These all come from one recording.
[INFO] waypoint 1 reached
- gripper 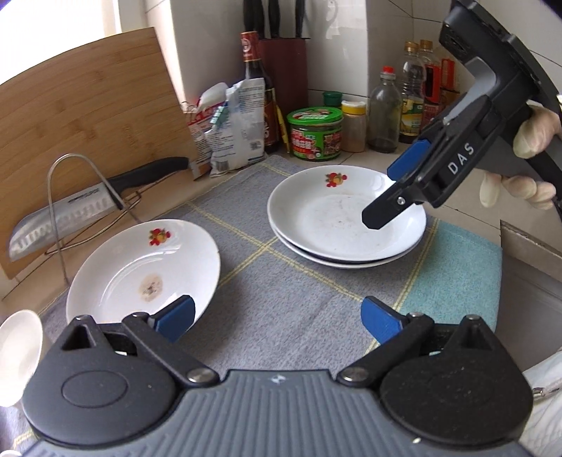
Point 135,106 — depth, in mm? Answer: 306 mm
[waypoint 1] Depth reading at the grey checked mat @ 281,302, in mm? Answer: 239 mm
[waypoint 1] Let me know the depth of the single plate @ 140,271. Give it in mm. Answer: 272 mm
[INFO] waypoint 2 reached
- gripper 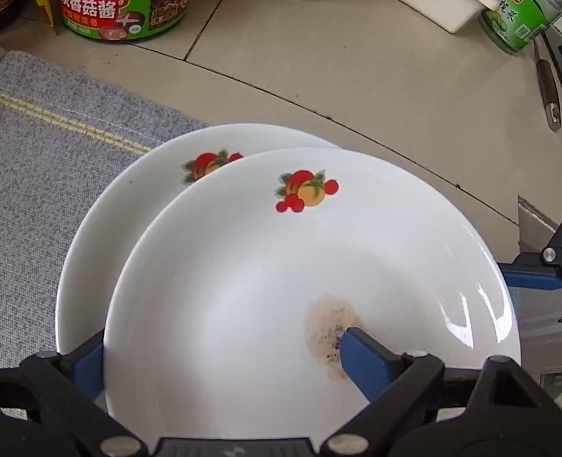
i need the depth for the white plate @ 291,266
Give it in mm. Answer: 167 mm
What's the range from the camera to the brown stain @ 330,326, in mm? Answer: 170 mm
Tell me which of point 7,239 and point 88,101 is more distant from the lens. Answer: point 88,101
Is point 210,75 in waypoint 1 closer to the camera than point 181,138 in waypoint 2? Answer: no
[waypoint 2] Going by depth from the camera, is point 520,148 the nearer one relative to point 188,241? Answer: no
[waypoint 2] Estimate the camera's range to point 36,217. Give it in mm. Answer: 168 mm
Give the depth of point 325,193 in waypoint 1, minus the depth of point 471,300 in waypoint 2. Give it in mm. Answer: 182 mm
